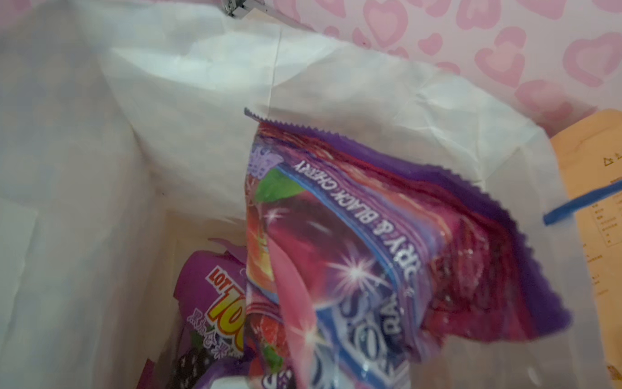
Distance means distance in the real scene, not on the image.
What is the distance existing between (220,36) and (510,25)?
0.391 m

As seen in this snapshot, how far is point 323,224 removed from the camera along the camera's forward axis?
8.9 cm

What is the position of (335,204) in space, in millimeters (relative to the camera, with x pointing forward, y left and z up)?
(92, -8, -3)

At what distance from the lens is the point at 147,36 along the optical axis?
13.1cm

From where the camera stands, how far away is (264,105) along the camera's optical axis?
14.9cm

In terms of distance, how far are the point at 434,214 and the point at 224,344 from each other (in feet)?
0.611

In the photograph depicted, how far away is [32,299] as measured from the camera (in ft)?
0.449

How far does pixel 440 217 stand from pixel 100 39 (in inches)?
5.88

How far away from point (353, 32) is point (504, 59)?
0.768ft

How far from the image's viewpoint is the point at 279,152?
0.372ft

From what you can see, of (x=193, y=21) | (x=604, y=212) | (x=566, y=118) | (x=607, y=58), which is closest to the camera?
(x=193, y=21)

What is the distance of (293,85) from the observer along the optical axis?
14.4cm

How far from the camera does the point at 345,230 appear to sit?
85mm

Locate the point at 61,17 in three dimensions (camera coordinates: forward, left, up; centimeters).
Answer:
(11.9, 9.2, 6.2)

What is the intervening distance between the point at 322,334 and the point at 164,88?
5.29 inches

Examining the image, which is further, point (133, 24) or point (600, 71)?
point (600, 71)

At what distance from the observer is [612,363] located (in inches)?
10.71

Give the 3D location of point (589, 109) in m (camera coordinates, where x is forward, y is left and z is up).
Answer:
(0.370, -0.368, 0.105)

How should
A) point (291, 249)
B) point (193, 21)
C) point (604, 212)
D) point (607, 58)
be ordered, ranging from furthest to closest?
1. point (607, 58)
2. point (604, 212)
3. point (193, 21)
4. point (291, 249)

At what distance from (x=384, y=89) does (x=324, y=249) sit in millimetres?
96

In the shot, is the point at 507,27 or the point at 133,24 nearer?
the point at 133,24

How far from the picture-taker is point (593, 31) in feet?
1.024

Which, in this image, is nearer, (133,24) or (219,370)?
(133,24)
